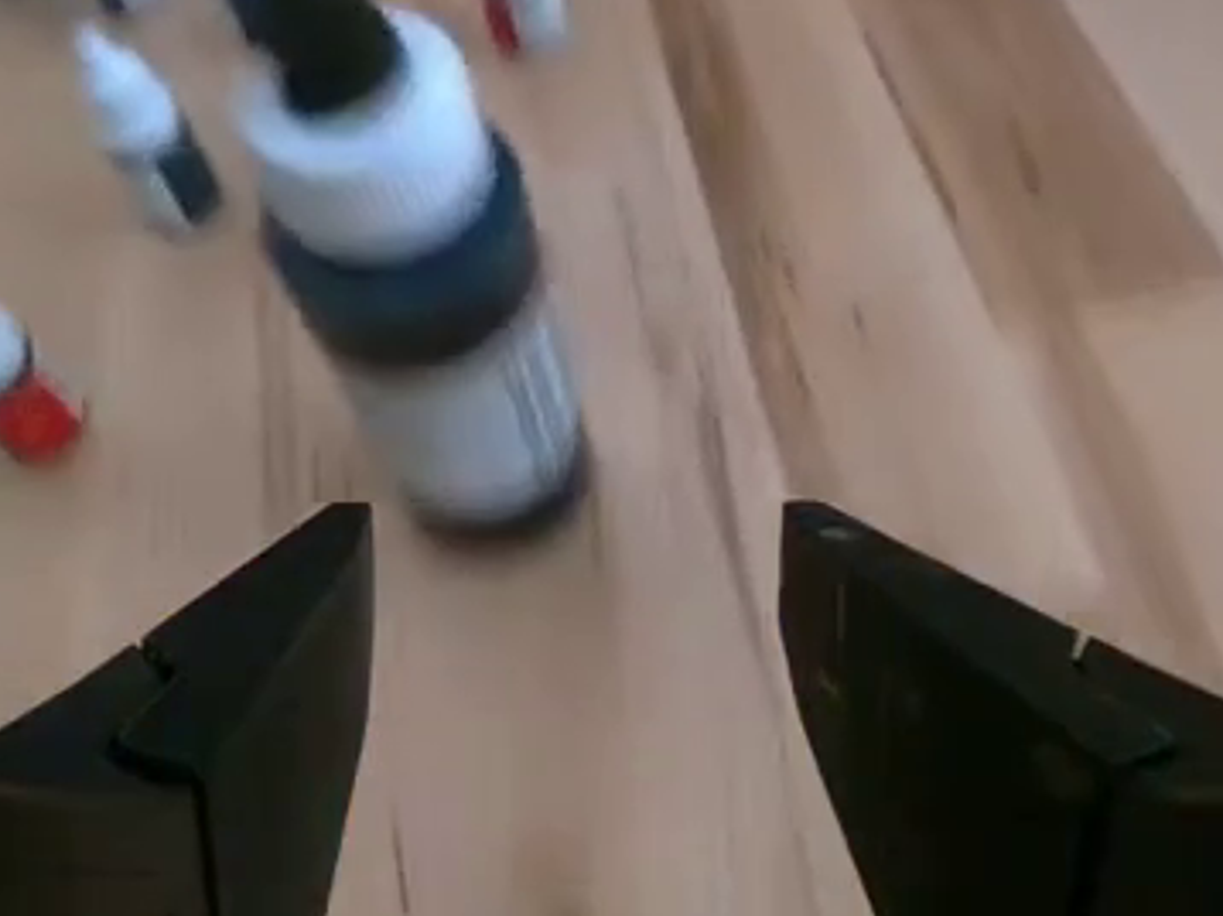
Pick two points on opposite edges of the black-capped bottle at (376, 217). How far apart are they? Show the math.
Real span ≈ 3.2 cm
Edge pixels: (268, 245), (520, 181)
Span in pixels = sqrt((520 - 268)^2 + (245 - 181)^2) = 260 px
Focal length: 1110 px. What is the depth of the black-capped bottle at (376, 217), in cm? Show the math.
Depth = focal length * real span / span in pixels = 1110 * 3.2 / 260 = 13.7 cm
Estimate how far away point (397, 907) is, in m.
0.165
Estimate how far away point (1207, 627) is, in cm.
16.5
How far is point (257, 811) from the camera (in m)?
0.069
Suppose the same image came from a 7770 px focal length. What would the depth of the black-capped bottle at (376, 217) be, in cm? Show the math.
Depth = focal length * real span / span in pixels = 7770 * 3.2 / 260 = 95.6 cm
